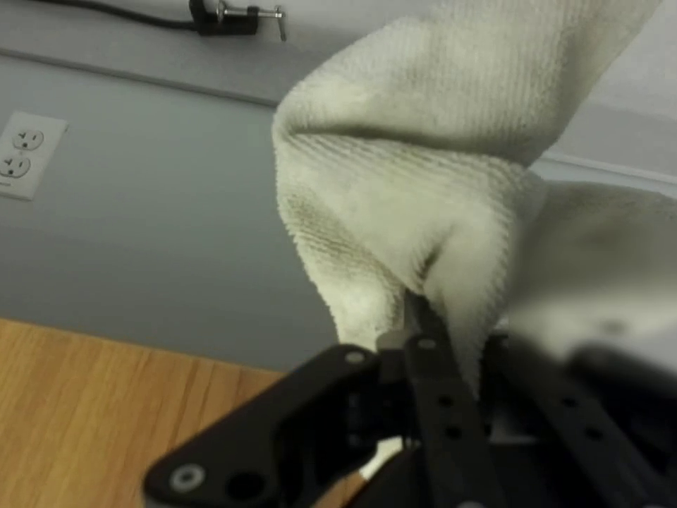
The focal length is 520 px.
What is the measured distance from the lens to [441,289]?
14.8 centimetres

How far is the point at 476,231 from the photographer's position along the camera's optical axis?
0.460ft

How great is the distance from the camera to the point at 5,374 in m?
0.187

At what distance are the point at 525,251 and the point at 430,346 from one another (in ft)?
0.146

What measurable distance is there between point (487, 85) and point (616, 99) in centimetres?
67.3

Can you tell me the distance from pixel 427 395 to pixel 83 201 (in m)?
0.631

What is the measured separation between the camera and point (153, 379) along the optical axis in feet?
0.636

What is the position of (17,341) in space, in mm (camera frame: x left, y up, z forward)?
(119, -32, 192)

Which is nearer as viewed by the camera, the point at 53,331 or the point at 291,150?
the point at 291,150

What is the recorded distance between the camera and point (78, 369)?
0.628ft

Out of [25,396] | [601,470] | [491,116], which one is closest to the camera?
[601,470]

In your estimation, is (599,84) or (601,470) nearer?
(601,470)

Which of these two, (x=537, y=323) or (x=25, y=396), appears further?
(x=25, y=396)

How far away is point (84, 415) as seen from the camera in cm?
18.6

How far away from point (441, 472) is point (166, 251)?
23.04 inches

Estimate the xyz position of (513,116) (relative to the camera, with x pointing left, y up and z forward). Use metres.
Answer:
(-0.049, 0.039, 0.146)

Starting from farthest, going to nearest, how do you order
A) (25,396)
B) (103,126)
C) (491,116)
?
1. (103,126)
2. (25,396)
3. (491,116)

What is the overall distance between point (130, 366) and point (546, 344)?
0.483 feet

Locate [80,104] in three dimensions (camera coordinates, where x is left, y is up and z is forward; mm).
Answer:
(337, 196, 679)

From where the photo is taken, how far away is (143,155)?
0.661 m

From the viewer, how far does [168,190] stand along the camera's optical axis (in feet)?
2.122

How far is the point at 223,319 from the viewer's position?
599mm

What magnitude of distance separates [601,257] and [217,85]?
0.647 metres
